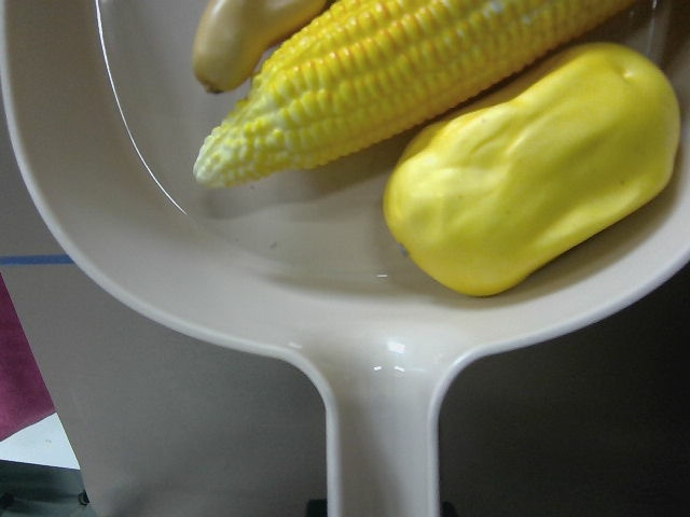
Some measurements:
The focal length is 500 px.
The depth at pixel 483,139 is 6 inches.
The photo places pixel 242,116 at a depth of 6 inches.
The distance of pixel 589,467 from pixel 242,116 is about 17 inches.
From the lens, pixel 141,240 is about 7 inches away.
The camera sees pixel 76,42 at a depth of 7 inches.
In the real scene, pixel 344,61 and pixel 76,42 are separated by 4 inches, point to point.
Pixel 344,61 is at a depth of 6 inches.
